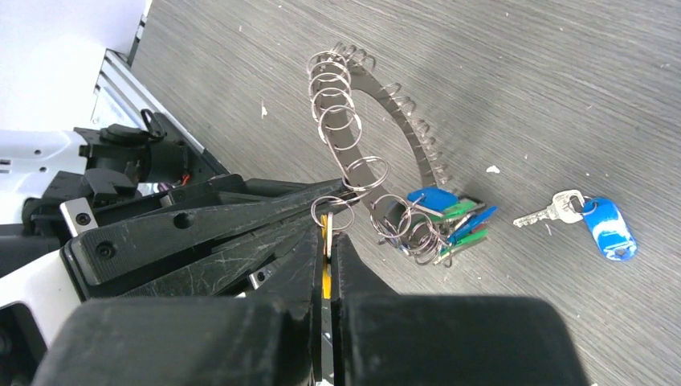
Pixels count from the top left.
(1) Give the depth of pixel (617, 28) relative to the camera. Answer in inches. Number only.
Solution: 10.0
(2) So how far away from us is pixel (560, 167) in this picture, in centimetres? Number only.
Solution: 27.4
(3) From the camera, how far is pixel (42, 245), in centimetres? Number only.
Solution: 19.8
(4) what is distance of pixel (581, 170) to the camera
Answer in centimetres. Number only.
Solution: 26.7
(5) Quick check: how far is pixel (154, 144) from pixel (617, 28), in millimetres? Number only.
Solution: 502
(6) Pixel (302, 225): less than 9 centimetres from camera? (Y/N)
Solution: N
